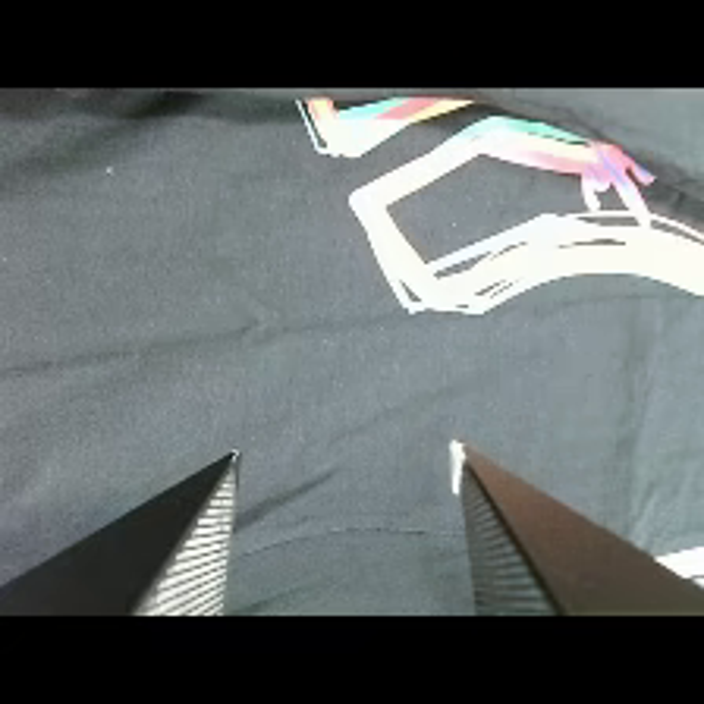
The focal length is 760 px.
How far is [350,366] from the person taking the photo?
300 millimetres

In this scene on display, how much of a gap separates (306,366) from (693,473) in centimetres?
22.6

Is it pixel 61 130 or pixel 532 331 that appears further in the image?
pixel 532 331

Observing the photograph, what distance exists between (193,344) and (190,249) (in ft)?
0.112

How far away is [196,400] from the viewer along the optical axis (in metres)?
0.280

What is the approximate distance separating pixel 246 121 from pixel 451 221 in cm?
9.2

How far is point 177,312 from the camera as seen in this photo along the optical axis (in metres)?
0.271

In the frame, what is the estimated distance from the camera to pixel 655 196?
0.340 m

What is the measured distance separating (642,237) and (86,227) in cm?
24.1

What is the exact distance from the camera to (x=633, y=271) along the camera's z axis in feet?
1.133

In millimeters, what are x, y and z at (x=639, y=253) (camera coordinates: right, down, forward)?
(142, -51, 344)

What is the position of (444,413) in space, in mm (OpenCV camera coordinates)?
(49, 21, 321)

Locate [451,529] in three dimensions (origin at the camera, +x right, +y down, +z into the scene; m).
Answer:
(0.054, 0.073, 0.333)

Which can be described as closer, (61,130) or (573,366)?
(61,130)

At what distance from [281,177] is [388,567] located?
0.556 feet

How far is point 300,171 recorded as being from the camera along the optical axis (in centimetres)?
27.5

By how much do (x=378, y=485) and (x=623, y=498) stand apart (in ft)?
0.456

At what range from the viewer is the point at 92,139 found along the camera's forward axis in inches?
9.65

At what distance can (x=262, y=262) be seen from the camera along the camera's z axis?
0.913ft

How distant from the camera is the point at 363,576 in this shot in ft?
1.056
